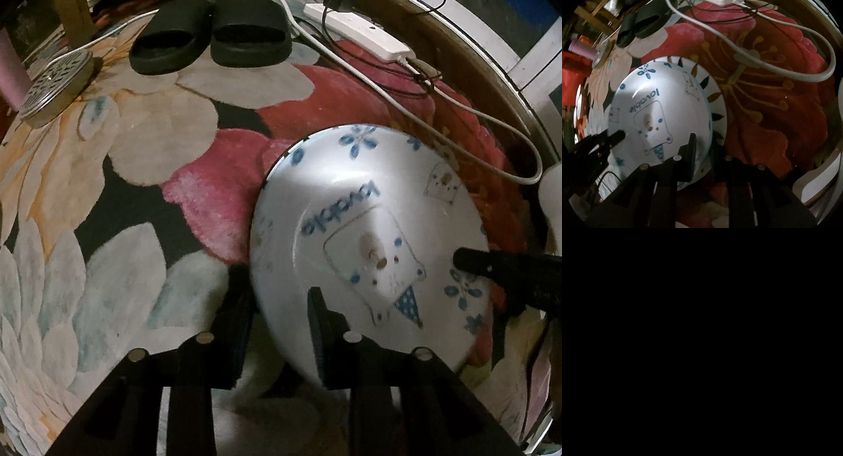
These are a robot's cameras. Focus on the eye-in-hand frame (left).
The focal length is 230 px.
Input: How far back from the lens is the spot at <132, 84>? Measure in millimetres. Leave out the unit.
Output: 191
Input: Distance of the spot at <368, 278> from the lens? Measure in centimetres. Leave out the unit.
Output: 14.6
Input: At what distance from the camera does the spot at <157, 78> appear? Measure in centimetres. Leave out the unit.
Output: 19.7
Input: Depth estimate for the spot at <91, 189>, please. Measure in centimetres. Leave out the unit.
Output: 15.2
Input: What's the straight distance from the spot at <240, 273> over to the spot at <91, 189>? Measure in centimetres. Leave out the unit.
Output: 15.2
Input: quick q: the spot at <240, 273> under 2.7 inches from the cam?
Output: no
